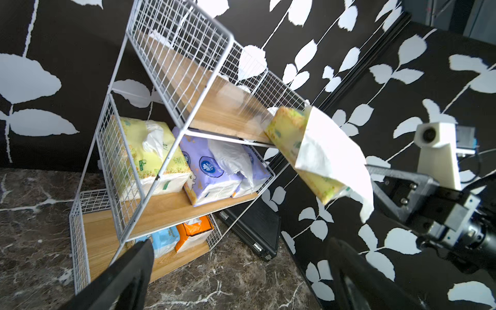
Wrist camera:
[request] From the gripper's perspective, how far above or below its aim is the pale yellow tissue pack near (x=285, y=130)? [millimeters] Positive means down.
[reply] -4
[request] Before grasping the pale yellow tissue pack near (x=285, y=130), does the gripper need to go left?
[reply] nope
